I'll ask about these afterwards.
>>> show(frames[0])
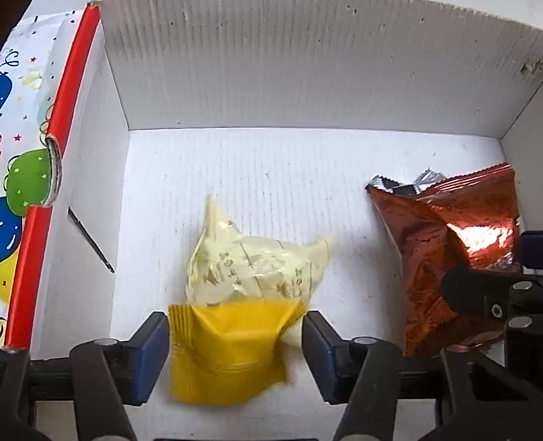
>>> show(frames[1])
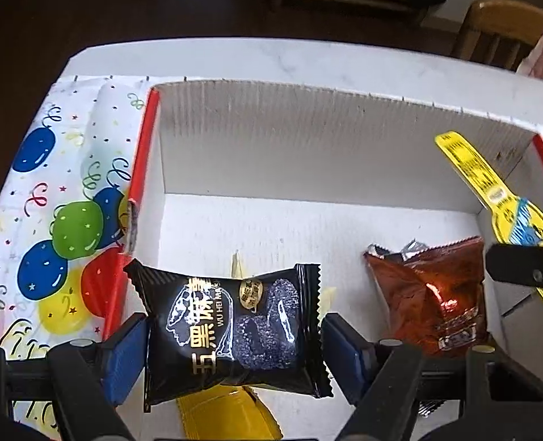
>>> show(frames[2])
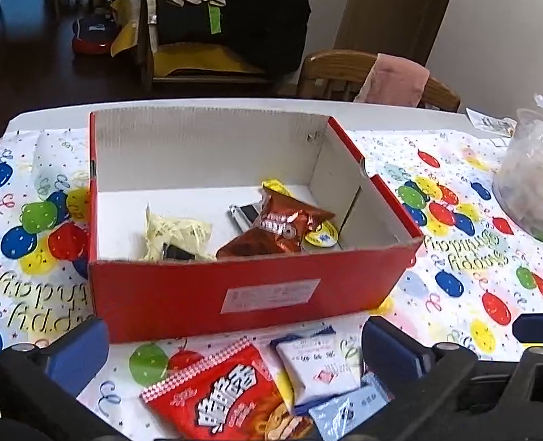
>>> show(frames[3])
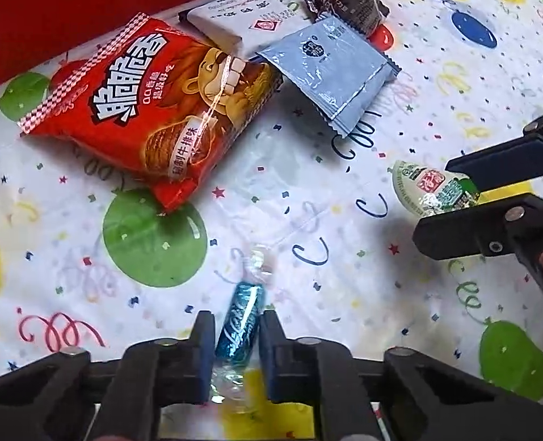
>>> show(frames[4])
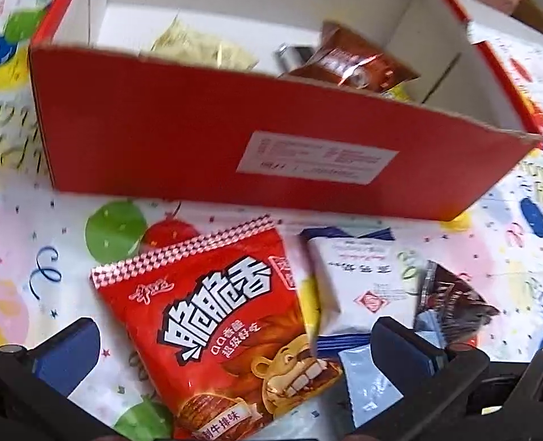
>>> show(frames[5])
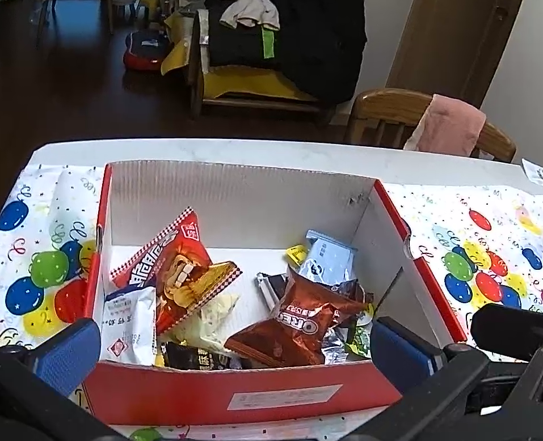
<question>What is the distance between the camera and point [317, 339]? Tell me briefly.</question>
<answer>It's roughly 33.5 centimeters from the lens.</answer>
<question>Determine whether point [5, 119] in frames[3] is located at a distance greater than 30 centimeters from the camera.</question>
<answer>No.</answer>
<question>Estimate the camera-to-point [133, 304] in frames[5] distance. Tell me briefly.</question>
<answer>30.7 centimeters or so.</answer>
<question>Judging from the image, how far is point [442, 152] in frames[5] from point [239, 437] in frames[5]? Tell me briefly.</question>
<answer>Close to 88.7 centimeters.</answer>
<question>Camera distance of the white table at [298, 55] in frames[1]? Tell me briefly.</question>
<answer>Looks like 45.2 centimeters.</answer>
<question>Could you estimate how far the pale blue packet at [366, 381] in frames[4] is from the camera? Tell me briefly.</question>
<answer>Maybe 19.3 centimeters.</answer>
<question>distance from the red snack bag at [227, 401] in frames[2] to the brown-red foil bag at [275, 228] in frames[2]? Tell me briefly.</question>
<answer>approx 16.1 centimeters</answer>
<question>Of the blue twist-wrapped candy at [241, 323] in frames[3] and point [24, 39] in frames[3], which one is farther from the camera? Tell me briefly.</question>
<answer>Point [24, 39] in frames[3] sits farther back.</answer>
